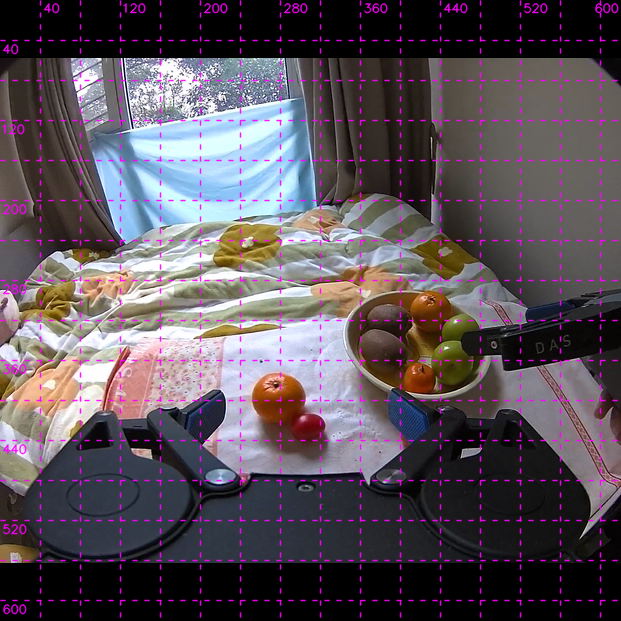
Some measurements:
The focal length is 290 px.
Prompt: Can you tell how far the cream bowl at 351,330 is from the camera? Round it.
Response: 38 centimetres.

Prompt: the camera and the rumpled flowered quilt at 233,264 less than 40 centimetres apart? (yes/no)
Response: No.

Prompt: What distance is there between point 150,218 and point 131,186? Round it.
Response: 22 centimetres.

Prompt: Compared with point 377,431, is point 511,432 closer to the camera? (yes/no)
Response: Yes.

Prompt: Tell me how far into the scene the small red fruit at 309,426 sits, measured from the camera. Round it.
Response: 28 centimetres.

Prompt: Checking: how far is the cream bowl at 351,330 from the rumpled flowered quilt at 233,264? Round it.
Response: 66 centimetres.

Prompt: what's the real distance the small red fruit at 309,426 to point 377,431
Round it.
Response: 8 centimetres.

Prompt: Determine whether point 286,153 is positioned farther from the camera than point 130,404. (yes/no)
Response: Yes.

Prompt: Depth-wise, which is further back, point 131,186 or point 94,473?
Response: Point 131,186.

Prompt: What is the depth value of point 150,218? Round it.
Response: 134 centimetres.

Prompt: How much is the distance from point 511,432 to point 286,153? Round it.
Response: 152 centimetres.

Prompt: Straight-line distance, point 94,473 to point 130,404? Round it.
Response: 34 centimetres.

